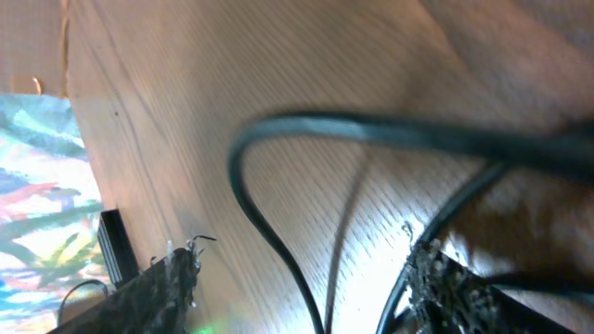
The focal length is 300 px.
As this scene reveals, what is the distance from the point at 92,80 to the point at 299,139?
44.8 centimetres

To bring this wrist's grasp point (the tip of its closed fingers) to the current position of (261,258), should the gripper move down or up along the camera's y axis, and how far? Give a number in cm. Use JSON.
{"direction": "down", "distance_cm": 2.3}

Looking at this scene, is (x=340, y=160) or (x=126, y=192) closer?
(x=340, y=160)

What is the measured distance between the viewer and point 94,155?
49.5 centimetres

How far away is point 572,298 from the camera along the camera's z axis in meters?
0.084

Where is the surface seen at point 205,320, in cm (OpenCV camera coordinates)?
(-7.4, 13.0, 25.2)

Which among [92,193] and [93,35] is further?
[92,193]

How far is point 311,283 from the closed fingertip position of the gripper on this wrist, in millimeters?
68

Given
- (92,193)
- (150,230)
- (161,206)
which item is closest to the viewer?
(161,206)

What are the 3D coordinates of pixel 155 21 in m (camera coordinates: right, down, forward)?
(-0.123, -0.128, 0.266)

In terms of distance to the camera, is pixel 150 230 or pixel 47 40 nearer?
pixel 150 230

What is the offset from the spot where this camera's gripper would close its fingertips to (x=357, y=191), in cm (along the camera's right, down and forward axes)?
(2.8, -2.3, 3.7)

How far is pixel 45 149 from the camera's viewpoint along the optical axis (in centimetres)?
69.6

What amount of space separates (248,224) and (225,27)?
126 millimetres

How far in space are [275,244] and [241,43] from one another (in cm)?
12.1

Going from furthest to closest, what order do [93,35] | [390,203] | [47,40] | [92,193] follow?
1. [92,193]
2. [47,40]
3. [93,35]
4. [390,203]

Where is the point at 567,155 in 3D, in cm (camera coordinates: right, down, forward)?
(7.5, -0.3, 8.1)

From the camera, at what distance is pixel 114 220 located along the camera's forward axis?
0.419m

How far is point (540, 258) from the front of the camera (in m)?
0.088

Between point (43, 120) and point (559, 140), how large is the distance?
2.745 ft

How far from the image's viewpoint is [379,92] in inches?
4.71

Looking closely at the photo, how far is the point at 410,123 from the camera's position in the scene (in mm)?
112

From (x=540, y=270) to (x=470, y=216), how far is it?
0.023 meters

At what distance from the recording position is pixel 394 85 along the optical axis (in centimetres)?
11.5

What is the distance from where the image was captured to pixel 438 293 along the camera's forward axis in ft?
0.239

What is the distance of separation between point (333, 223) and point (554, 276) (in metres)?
0.080

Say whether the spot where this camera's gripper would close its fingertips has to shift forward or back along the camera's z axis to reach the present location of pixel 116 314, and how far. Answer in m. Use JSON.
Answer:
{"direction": "back", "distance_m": 0.036}
